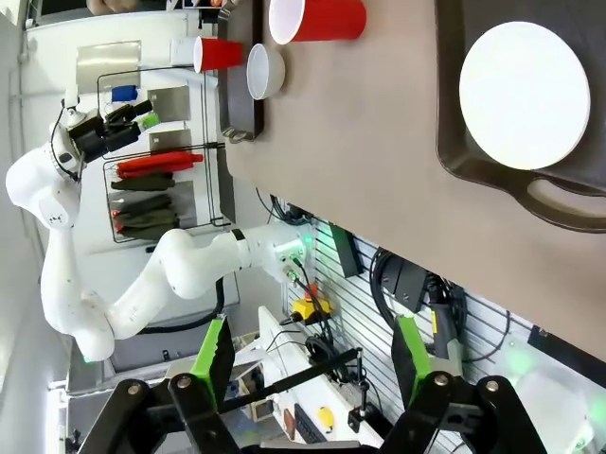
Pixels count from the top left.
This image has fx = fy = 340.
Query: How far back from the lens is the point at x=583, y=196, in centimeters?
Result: It's roughly 21.4 centimeters from the lens.
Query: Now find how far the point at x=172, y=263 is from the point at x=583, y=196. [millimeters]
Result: Approximately 799 millimeters.
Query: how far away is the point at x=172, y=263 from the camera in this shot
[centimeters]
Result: 78.8 centimeters or so.
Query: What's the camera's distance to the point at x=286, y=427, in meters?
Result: 1.299 meters, roughly.
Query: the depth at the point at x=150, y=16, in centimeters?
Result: That's 283.7 centimeters.
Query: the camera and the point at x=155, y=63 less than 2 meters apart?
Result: no
